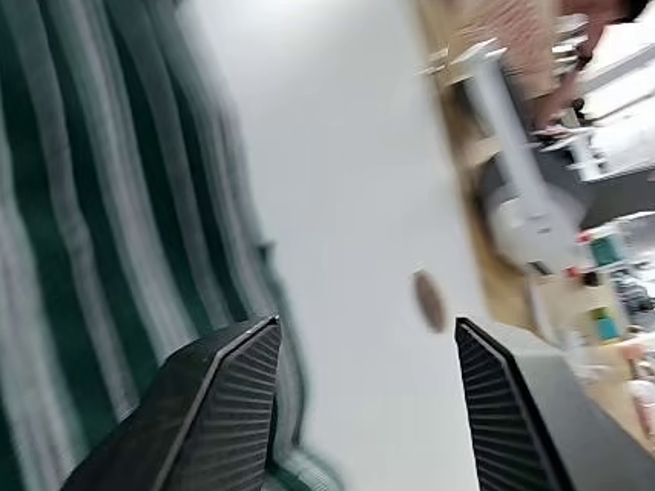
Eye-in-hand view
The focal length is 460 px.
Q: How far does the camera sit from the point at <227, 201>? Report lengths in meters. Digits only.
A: 0.195
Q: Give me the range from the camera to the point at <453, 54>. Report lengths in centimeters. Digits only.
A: 67.9
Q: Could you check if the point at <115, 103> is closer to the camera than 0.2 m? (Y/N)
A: Y
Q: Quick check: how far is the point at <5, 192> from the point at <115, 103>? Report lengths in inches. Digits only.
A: 2.1
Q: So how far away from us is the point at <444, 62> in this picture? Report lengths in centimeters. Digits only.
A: 60.4
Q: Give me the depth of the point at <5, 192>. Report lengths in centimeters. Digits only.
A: 13.1
